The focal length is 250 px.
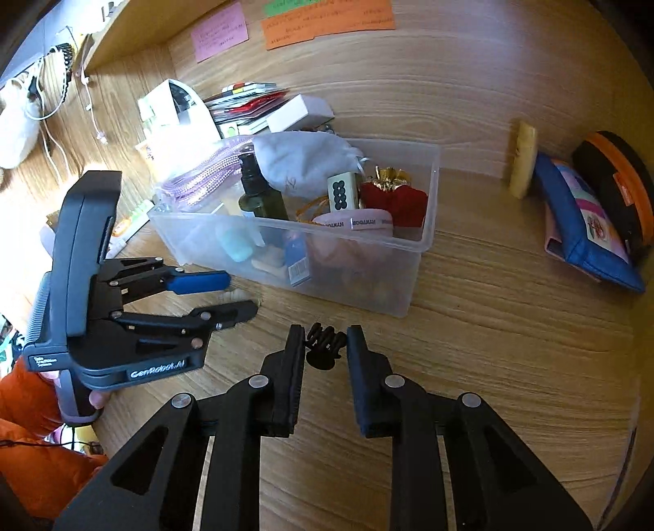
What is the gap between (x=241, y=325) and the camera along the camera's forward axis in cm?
19.3

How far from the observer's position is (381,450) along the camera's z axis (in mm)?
114

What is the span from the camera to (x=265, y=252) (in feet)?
0.583

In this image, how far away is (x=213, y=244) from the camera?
20.2cm

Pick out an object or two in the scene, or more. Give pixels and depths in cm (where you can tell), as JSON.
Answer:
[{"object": "cream bottle", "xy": [522, 159], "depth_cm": 21.0}, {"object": "blue pouch", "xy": [580, 228]}, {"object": "small black clip", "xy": [324, 347], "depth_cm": 11.9}]

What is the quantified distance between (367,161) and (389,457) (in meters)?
0.215

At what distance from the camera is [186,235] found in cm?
20.9

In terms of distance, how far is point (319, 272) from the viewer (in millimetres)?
170

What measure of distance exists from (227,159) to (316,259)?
12.7 centimetres

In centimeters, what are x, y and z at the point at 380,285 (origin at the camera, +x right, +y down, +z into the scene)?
(3.6, 0.9, 15.5)

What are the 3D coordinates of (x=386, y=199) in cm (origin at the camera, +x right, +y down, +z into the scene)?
(4.9, -5.6, 18.8)

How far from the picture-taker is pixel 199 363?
125mm

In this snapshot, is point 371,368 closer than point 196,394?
Yes

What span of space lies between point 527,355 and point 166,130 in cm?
55.4

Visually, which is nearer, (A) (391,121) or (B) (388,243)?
(B) (388,243)

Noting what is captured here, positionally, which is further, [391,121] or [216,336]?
[391,121]

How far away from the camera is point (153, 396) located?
0.153 metres

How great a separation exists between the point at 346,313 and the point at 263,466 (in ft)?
0.402
